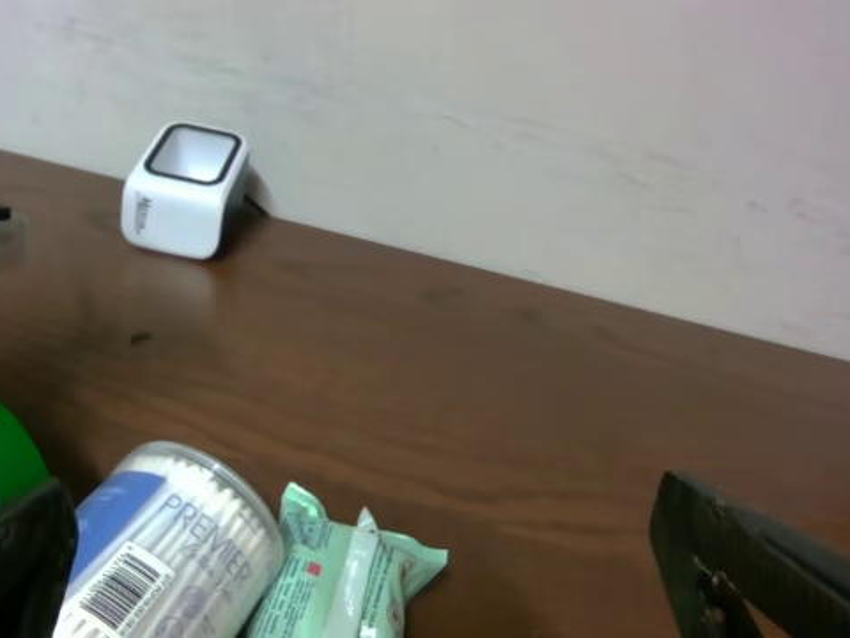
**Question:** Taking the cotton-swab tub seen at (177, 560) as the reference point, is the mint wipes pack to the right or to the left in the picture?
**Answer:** right

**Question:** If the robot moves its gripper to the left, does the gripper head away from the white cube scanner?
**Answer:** no

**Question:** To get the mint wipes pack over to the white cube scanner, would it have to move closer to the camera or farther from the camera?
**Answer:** farther

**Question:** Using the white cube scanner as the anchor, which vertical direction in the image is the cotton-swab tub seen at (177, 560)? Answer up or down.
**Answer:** down

